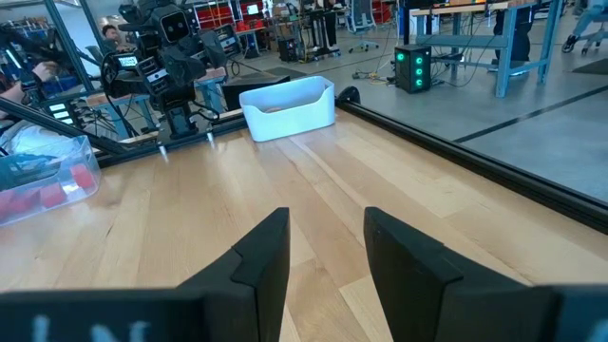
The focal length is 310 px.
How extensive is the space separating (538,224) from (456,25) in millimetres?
3698

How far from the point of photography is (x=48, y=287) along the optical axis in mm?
345

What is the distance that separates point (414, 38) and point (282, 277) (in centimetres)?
423.3

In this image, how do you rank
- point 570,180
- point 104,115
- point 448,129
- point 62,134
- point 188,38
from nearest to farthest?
point 188,38
point 62,134
point 570,180
point 104,115
point 448,129

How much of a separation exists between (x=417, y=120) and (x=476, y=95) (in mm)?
850

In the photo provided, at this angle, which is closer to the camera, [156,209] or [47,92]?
[156,209]

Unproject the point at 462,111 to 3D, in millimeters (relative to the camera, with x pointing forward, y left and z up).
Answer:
(2764, -1431, 517)

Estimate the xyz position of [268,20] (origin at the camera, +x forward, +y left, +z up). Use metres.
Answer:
(5.117, 0.595, 2.479)

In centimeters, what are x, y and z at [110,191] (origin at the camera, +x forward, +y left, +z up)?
(55.0, 34.9, -4.1)

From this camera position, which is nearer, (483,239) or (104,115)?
(483,239)

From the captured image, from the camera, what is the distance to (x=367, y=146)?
0.540 meters

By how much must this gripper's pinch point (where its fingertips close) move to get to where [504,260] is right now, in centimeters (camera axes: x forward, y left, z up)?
(16.8, -17.3, -6.5)

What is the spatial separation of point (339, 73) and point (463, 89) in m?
1.832

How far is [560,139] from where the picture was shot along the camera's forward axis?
6.762ft

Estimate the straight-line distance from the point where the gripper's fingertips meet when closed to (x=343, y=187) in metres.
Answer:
0.327

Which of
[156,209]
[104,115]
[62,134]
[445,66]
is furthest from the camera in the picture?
[445,66]

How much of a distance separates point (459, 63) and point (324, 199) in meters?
3.743

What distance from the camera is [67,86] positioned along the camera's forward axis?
1.910 metres

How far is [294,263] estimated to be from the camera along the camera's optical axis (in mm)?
318

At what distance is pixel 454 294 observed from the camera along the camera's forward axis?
5.7 centimetres

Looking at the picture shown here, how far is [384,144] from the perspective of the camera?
53.3cm

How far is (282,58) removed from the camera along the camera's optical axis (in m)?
5.529

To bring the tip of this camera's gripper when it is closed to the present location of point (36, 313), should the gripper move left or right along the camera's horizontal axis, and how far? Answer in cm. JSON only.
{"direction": "left", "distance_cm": 4.1}

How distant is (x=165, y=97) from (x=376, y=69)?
13.926 ft

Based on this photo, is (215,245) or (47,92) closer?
(215,245)

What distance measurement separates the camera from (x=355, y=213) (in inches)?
14.83

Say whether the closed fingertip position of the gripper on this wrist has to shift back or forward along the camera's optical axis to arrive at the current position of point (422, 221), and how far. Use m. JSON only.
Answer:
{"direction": "forward", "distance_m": 0.234}
